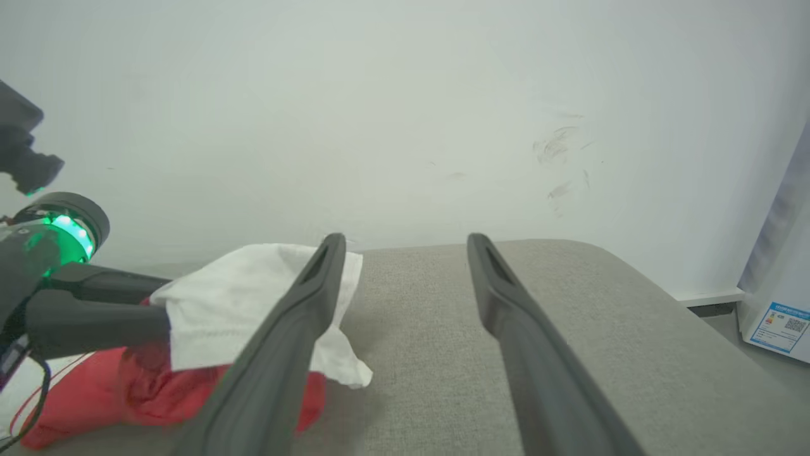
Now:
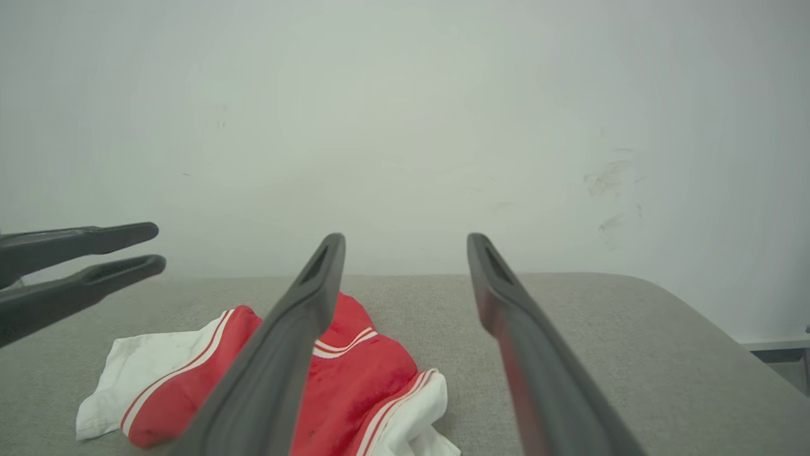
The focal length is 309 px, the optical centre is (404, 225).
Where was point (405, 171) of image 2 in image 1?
[349, 139]
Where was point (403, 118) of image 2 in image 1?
[343, 79]
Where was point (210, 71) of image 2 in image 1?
[114, 25]
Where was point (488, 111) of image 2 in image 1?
[435, 72]
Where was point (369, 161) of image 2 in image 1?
[308, 128]
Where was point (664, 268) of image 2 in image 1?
[609, 233]
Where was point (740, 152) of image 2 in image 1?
[681, 116]
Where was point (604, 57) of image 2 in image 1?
[552, 15]
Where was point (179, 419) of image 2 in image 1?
[70, 428]
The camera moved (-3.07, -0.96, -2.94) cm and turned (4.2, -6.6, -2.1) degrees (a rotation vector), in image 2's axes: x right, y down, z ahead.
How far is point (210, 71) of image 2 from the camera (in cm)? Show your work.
In image 1: (114, 25)
Lens distortion: too large to triangulate
Depth by eye ≈ 56.8 cm
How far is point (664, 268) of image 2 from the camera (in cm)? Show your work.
In image 1: (609, 233)
Lens distortion: small
Corrected for the turn = (609, 233) rotated by (-4.2, 6.6, 2.1) degrees = (665, 266)
Shift in y = 266 − 268 = -2 px, too small to triangulate
Depth by eye ≈ 63.0 cm
